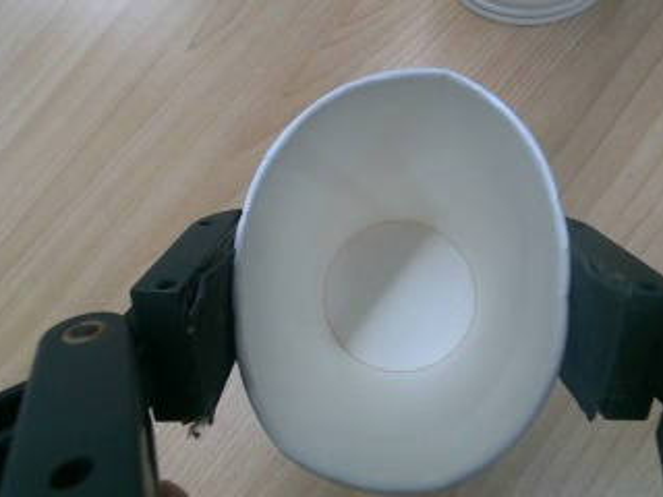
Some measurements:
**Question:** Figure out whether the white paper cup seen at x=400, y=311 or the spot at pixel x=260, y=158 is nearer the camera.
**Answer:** the white paper cup seen at x=400, y=311

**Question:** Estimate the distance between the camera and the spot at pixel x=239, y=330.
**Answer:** 0.089 m

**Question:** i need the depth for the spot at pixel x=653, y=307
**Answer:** 0.066 m

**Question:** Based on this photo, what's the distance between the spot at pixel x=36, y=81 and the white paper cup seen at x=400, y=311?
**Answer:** 0.211 m

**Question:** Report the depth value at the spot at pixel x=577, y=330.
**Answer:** 0.081 m

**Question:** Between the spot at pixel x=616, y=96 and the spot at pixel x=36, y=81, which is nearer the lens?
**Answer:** the spot at pixel x=616, y=96

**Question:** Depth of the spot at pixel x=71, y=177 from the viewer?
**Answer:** 0.209 m

